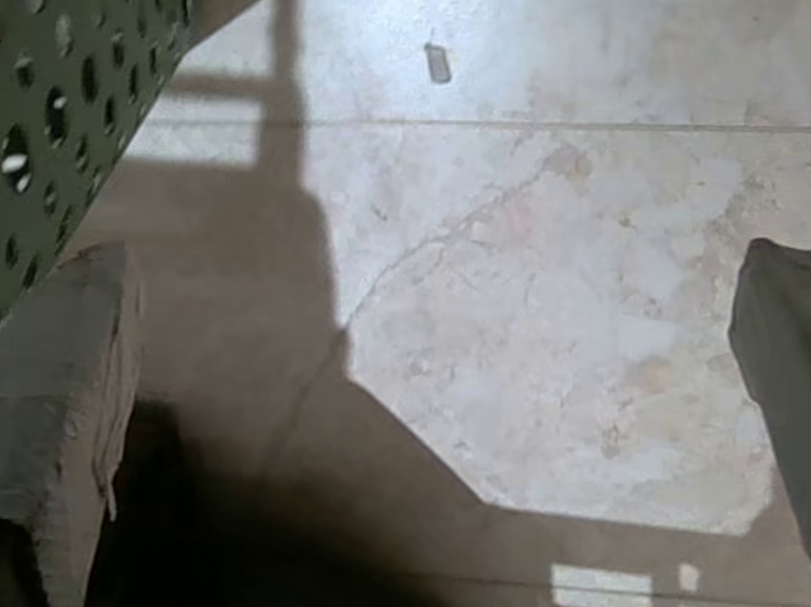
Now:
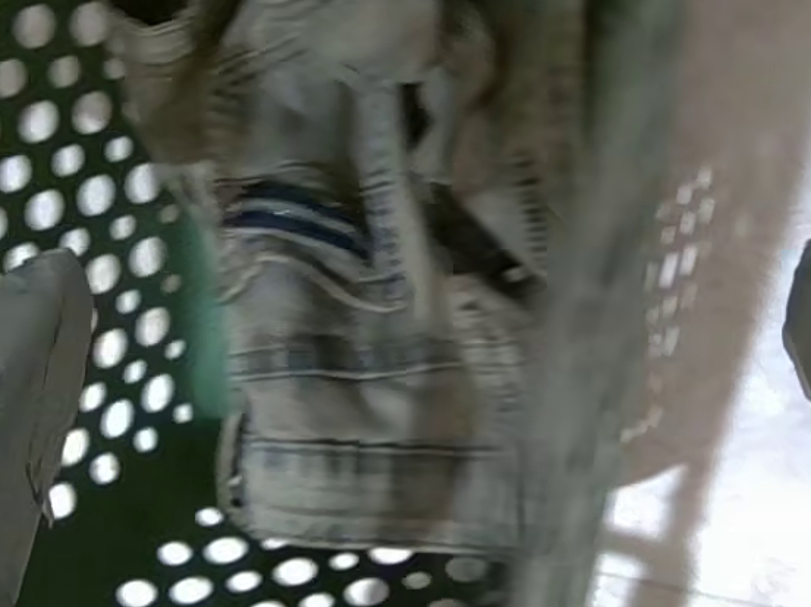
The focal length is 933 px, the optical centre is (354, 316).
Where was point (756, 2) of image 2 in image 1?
out of view
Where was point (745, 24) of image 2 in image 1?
out of view
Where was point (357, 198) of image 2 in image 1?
out of view
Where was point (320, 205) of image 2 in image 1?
out of view
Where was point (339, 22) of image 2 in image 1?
out of view
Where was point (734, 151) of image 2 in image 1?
out of view
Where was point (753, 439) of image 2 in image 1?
out of view
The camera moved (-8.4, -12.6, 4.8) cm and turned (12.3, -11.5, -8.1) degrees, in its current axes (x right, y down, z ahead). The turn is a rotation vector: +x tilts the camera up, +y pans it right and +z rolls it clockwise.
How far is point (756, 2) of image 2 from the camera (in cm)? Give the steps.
Match in image 1: out of view, so can't triangulate
Estimated depth ~ 36.1 cm
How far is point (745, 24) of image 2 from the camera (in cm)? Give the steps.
Match in image 1: out of view, so can't triangulate
Estimated depth ~ 36.5 cm
